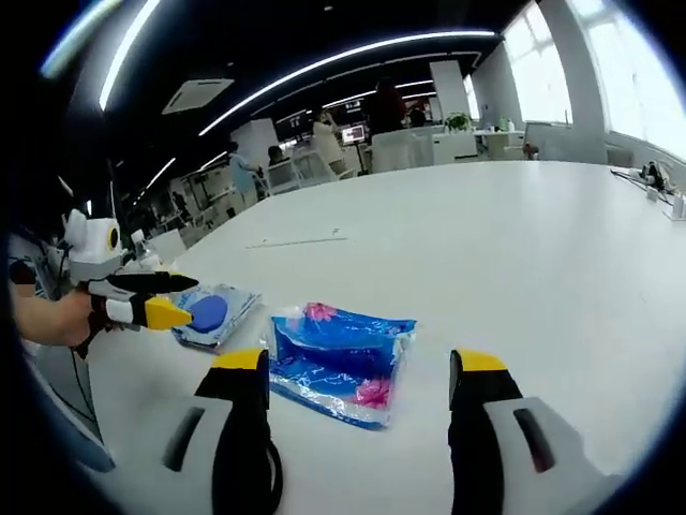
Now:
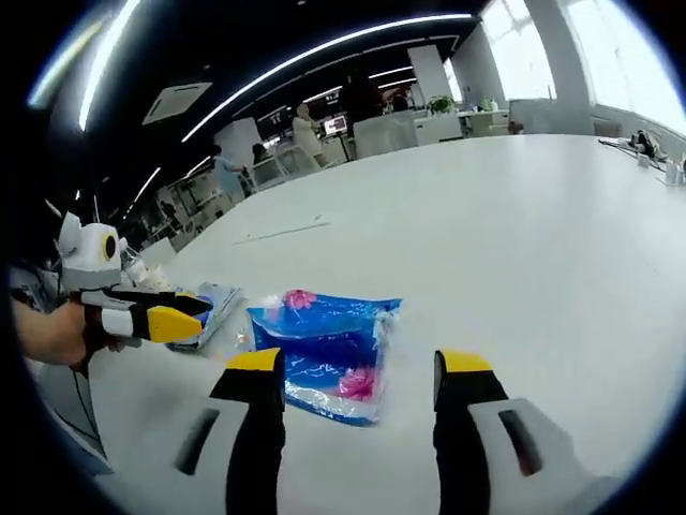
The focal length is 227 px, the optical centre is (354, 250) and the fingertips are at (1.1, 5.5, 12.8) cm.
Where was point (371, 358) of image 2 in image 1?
[387, 371]
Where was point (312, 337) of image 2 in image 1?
[335, 350]
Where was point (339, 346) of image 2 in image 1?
[359, 359]
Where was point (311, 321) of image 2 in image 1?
[331, 334]
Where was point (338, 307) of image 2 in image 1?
[356, 323]
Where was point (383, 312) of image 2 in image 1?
[401, 332]
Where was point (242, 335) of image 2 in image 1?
[265, 341]
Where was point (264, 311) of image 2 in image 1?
[286, 321]
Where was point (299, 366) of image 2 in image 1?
[319, 374]
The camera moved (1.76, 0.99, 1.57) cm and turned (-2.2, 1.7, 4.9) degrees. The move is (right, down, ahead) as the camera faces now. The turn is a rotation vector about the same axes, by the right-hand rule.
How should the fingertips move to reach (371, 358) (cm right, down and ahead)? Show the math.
Same point in image 1: (387, 371)
Lens distortion: too large to triangulate
Estimated depth ~ 14.4 cm
Right of the camera ~ 1.2 cm
Down from the camera ~ 7.5 cm
From the fingertips = (right, down, depth) - fingertips = (1.2, 7.5, 14.4) - (1.1, 5.5, 12.8) = (0.1, 2.0, 1.6) cm
If I closed now, would that point be between the fingertips? no
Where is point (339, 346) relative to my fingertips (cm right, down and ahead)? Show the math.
Same point in image 1: (359, 359)
Lens distortion: too large to triangulate
Estimated depth ~ 14.8 cm
Right of the camera ~ -1.1 cm
Down from the camera ~ 6.7 cm
From the fingertips = (right, down, depth) - fingertips = (-1.1, 6.7, 14.8) - (1.1, 5.5, 12.8) = (-2.2, 1.2, 2.0) cm
If I closed now, would that point be between the fingertips? no
